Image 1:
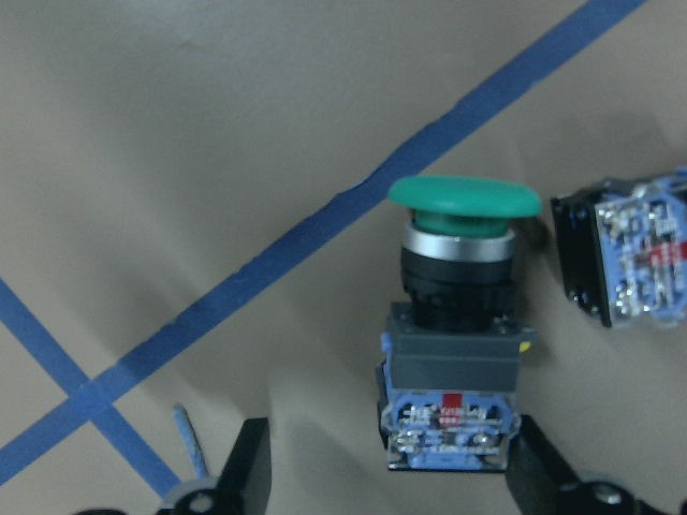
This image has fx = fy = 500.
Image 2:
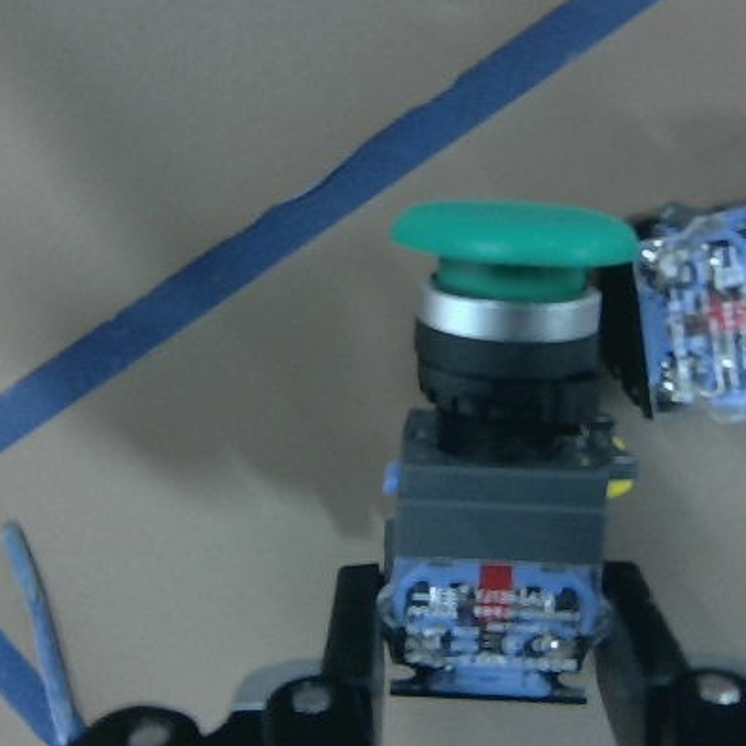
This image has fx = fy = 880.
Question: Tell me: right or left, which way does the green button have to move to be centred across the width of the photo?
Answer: Left.

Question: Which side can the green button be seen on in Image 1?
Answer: Right.

